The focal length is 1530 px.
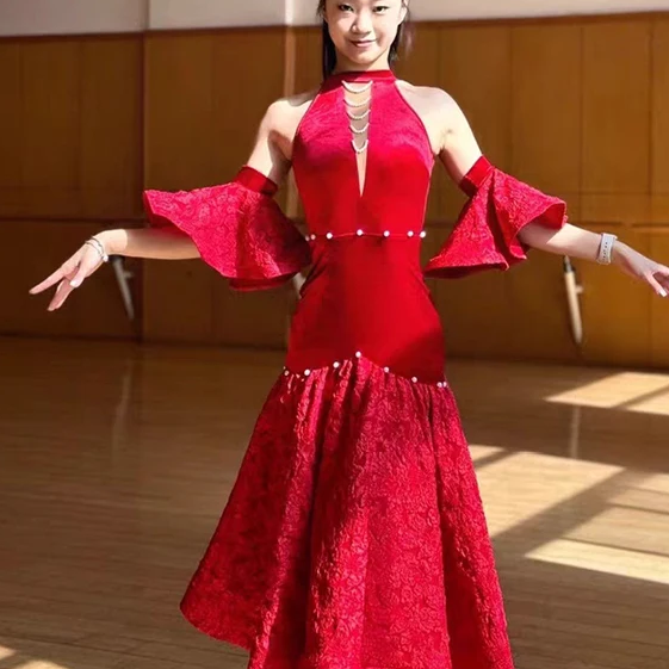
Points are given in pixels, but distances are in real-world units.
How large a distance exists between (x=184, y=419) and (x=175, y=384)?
4.83 feet

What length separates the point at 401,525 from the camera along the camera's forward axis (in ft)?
8.11

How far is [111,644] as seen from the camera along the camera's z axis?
3.87 metres

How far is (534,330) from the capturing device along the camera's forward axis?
10.7 metres

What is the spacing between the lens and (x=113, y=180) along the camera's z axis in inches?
477

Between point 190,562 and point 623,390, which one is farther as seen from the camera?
point 623,390

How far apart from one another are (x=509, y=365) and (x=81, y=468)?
4.59 m

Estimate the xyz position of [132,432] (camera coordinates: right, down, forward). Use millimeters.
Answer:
(-985, 478, 7500)

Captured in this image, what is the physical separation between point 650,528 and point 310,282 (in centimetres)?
304

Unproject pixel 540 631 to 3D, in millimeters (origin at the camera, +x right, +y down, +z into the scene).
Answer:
(541, 778, 4002)

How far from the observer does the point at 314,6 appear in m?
10.8

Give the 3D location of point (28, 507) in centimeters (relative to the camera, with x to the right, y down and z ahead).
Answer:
(-114, 64, 569)

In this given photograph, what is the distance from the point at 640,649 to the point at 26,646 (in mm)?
1542

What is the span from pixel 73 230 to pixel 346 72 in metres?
9.92

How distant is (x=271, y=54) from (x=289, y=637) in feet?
29.8

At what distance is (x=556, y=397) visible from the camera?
8877mm

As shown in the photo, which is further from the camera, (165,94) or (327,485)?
(165,94)

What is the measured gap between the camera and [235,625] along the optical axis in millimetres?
2579

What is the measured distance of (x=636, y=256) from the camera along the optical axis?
99.6 inches

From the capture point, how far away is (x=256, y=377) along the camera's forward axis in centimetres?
983

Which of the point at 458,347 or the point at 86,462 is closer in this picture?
the point at 86,462

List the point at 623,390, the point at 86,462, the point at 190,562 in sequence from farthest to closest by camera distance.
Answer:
the point at 623,390 > the point at 86,462 > the point at 190,562

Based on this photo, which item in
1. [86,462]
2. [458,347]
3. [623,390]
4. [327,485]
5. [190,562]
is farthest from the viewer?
[458,347]
